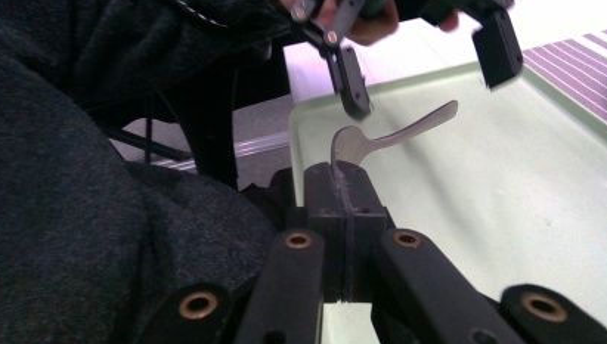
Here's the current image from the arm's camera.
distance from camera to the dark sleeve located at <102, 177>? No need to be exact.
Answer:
0.20 metres
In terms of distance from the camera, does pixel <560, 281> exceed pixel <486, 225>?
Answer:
nope
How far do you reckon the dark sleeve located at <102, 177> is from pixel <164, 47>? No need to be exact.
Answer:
0.15 metres
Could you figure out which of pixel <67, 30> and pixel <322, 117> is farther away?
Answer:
pixel <322, 117>
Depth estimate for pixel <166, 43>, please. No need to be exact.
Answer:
0.29 metres
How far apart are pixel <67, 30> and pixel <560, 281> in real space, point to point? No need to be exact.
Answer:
0.41 metres
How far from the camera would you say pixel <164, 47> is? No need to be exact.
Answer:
0.29 metres
